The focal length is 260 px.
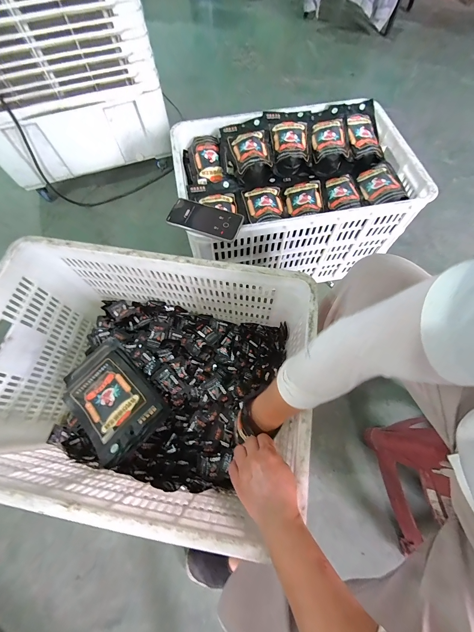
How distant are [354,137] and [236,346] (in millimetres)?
651

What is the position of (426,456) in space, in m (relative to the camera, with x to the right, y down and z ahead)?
(0.357, 0.265, 0.485)

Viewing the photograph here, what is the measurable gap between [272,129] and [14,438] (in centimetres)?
100.4

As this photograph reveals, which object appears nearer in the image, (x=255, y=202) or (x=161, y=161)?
(x=255, y=202)

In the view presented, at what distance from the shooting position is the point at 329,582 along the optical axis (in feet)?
0.832

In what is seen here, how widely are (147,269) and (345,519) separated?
73.9 cm

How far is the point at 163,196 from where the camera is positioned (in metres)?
1.059

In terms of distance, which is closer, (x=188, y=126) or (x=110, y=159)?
(x=188, y=126)

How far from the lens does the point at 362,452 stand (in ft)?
2.182

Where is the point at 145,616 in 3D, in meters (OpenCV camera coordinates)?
(-0.196, 0.645, 0.554)

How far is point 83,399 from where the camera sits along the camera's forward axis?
55.1cm

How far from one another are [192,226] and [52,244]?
286mm

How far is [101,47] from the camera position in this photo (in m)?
0.758

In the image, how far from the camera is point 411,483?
64.9 centimetres

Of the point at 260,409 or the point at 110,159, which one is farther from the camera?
the point at 110,159

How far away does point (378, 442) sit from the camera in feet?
2.034

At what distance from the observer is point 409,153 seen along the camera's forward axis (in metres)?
0.654

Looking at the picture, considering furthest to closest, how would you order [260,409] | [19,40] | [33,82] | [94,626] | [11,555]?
[33,82] > [19,40] > [11,555] > [94,626] > [260,409]

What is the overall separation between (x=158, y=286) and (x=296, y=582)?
540mm

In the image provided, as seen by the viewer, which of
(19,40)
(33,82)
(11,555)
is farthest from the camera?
(33,82)

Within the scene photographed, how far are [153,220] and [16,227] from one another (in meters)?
0.587

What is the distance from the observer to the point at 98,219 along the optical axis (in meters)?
1.028

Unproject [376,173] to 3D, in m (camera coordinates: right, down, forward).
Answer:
(0.362, -0.368, 0.666)
